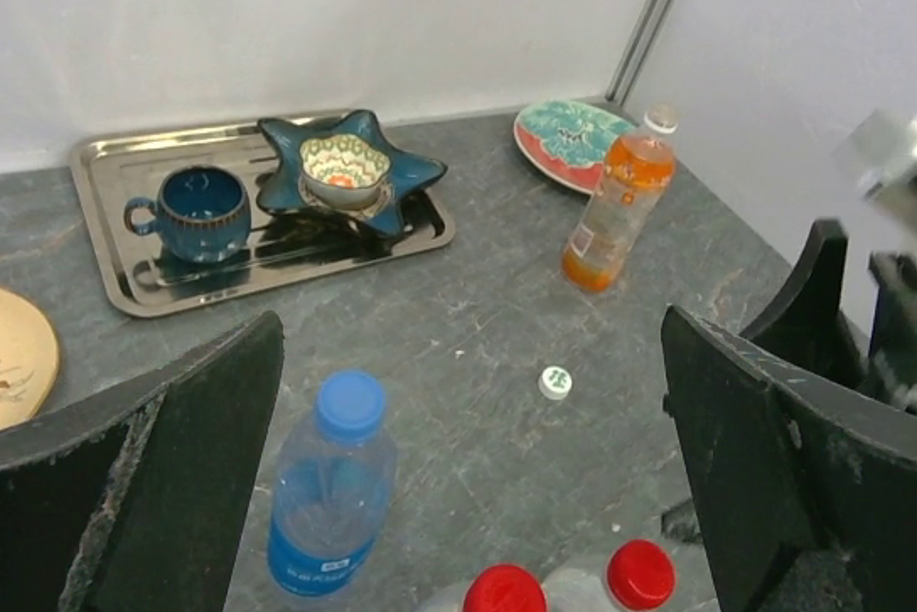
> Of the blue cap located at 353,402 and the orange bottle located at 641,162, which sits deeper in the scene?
Seen from the camera, of the blue cap located at 353,402 and the orange bottle located at 641,162 the further one is the orange bottle.
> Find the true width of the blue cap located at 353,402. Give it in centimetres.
The blue cap located at 353,402 measures 3.2 cm across.
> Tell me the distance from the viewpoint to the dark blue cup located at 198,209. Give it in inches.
The dark blue cup located at 198,209 sits 24.7 in from the camera.
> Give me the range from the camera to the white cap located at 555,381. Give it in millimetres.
The white cap located at 555,381 lies at roughly 620 mm from the camera.
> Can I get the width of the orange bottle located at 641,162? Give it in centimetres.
Edge to edge, the orange bottle located at 641,162 spans 5.8 cm.
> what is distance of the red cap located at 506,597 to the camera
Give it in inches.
Relative to the camera, the red cap located at 506,597 sits at a depth of 10.0 in.
